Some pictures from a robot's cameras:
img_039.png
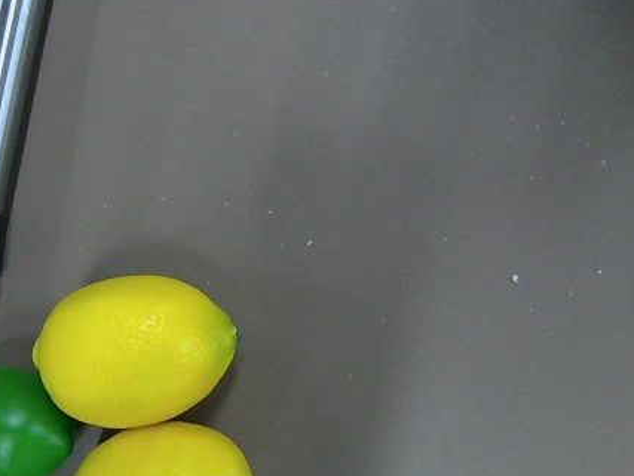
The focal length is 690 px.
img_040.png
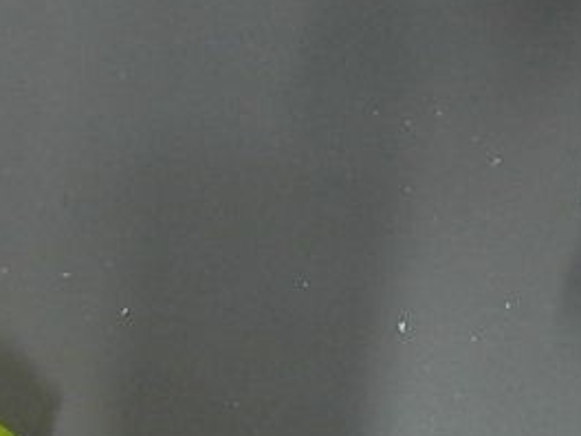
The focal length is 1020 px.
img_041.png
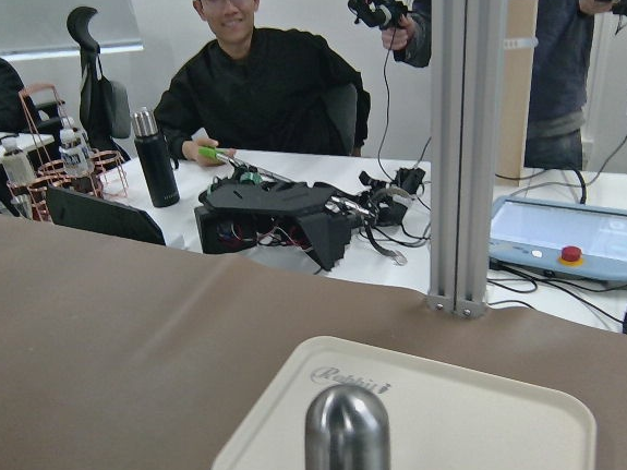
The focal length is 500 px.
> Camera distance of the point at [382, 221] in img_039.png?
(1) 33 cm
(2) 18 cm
(1)
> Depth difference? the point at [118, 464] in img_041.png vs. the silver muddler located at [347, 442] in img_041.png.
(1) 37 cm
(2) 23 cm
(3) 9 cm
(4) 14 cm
(1)
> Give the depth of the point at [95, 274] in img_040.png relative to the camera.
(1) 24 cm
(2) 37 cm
(2)
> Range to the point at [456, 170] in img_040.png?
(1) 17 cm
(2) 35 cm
(2)
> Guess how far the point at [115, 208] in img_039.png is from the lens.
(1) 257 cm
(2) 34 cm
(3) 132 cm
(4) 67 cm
(2)
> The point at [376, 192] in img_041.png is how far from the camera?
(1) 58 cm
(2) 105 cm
(2)
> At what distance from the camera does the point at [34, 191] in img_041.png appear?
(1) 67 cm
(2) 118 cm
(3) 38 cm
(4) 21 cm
(2)
